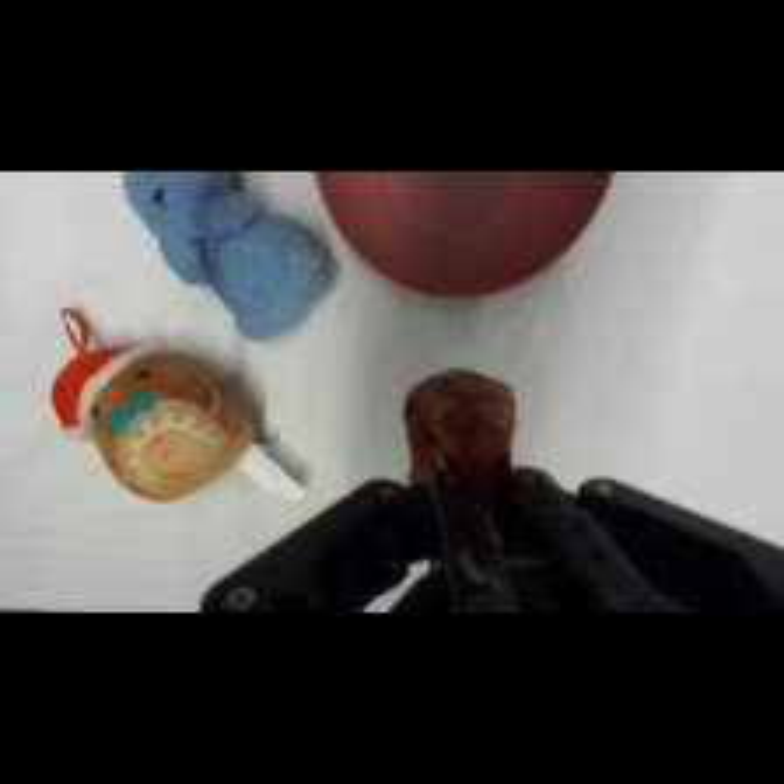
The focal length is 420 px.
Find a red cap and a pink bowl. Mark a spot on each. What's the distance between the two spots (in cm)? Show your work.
Red cap: pixel (85, 383), depth ≈ 28.3 cm
Pink bowl: pixel (460, 225), depth ≈ 30.6 cm
Difference across the image ≈ 27.9 cm
Depth difference = 30.6 - 28.3 = 2.3 cm
Distance = √(difference across the image² + depth difference²) = √(27.9² + 2.3²) = 28.0 cm
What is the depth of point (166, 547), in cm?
38.5
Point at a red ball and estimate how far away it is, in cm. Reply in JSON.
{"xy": [460, 411], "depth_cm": 14.3}
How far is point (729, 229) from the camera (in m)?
0.31
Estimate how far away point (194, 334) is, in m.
0.33
